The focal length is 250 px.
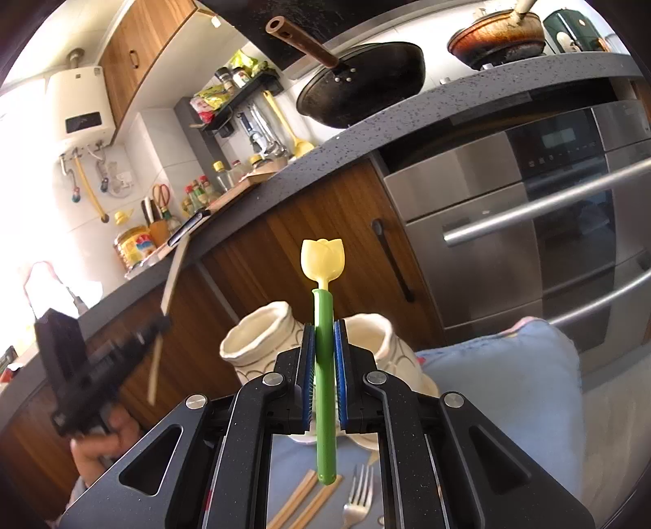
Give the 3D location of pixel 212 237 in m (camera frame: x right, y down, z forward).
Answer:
(-0.236, -0.066, 0.481)

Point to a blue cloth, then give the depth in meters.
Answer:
(501, 391), 0.174 meters

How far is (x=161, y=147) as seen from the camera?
83.8 centimetres

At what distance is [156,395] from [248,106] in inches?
40.80

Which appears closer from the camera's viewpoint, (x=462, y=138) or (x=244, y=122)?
(x=462, y=138)

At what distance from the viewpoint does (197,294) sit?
550 mm

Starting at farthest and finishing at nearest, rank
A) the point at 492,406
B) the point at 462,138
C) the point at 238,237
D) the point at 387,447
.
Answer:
1. the point at 238,237
2. the point at 462,138
3. the point at 492,406
4. the point at 387,447

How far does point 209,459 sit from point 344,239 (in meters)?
0.38

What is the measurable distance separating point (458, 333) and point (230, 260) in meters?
0.50

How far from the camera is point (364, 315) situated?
8.52 inches

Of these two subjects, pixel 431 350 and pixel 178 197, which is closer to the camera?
pixel 431 350

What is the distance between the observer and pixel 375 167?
342 mm

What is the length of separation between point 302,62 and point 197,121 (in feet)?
1.85

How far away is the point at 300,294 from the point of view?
1.643ft

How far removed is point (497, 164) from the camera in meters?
0.27

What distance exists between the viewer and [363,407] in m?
0.07

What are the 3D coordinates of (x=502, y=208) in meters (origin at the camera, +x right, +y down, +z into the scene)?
(0.255, -0.088, 0.289)

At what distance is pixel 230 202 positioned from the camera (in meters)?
0.39

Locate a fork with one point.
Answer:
(358,492)
